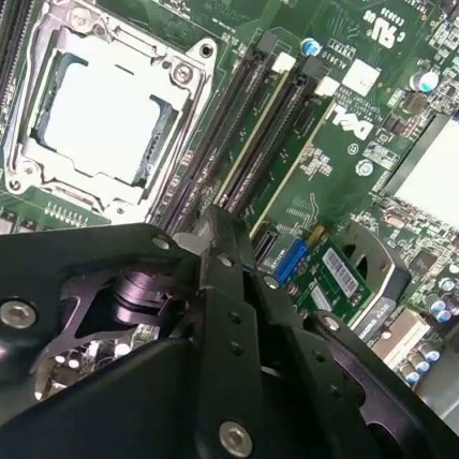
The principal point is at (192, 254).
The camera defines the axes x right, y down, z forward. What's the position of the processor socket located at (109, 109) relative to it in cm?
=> (-3.6, -6.3, 18.5)
